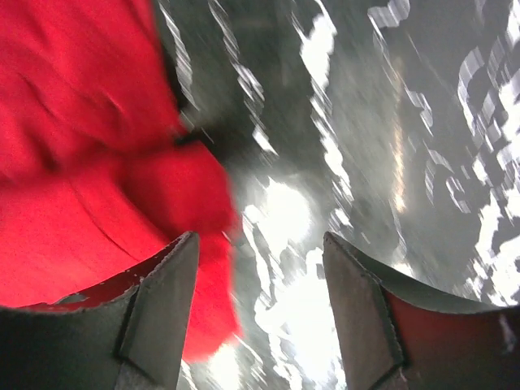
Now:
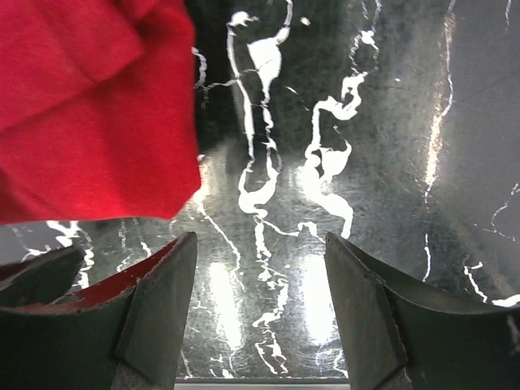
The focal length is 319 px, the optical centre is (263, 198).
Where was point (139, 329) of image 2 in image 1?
on the gripper
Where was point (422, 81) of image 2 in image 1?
[380, 233]
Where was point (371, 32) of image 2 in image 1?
[342, 210]
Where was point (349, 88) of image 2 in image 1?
hidden
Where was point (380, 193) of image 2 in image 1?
hidden
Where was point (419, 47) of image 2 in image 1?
[375, 215]
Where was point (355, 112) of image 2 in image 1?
hidden
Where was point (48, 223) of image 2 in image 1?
hidden
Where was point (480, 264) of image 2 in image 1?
hidden
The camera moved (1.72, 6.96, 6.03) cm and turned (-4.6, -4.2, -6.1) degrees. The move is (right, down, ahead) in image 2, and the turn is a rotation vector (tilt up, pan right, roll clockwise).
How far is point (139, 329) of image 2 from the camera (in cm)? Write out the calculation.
Match in image 1: it moves with the camera, so can't triangulate
Depth by eye ≈ 8.0 cm
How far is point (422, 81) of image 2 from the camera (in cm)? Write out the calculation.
Match in image 1: (380, 233)
Lens distortion: small
Without the rotation = (380, 233) rotated by (4.6, 4.2, 6.1) degrees = (403, 222)
Shift in y = 222 - 81 = 141 px
Pixels from centre = 222 - 198 = 24 px
Depth = (focal length × move down - pixels from centre × move ahead) / shift = (319 × 6.96 - 24 × 6.03) / 141 = (2220.24 - 144.72) / 141 = 2075.52 / 141 = 14.7 cm
